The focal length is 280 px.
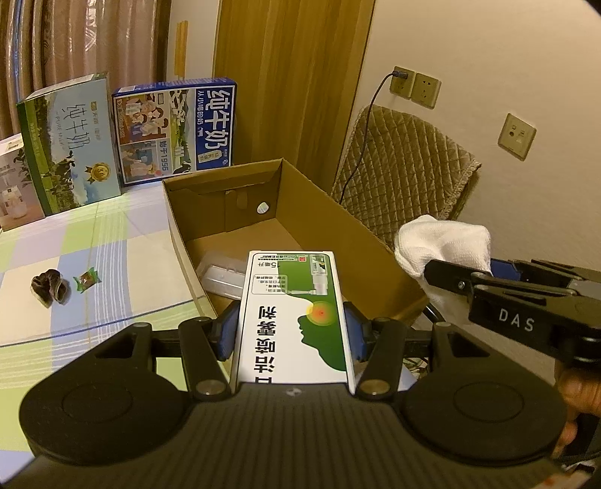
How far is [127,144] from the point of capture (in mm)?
509

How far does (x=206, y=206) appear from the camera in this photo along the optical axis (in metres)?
0.441

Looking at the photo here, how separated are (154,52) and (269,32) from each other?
2.722 feet

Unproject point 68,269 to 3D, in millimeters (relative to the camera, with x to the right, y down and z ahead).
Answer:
(-386, 53, 366)

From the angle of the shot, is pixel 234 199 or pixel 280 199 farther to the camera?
pixel 280 199

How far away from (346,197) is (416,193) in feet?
0.884

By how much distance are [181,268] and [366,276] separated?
273mm

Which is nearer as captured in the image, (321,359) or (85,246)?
(321,359)

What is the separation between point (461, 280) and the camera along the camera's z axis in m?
0.153

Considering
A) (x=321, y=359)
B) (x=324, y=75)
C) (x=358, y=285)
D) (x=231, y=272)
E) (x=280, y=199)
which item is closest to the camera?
(x=321, y=359)

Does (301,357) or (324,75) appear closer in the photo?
(301,357)

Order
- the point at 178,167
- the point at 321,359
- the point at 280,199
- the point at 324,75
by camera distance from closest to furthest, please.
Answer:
the point at 321,359
the point at 280,199
the point at 178,167
the point at 324,75

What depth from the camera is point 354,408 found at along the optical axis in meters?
0.054

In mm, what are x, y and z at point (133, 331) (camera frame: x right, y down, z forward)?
(-55, 32, 82)

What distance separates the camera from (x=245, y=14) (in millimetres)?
515

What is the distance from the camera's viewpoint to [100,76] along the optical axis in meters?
0.382

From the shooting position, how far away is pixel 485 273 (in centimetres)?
14.2

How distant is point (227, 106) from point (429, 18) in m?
0.616

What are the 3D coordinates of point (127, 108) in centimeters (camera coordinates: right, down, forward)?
(-34.3, -26.9, 46.2)

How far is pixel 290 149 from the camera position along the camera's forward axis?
2.849ft

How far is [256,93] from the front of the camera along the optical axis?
26.79 inches

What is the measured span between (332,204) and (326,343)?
0.296 m

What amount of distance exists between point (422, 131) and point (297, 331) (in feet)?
2.343
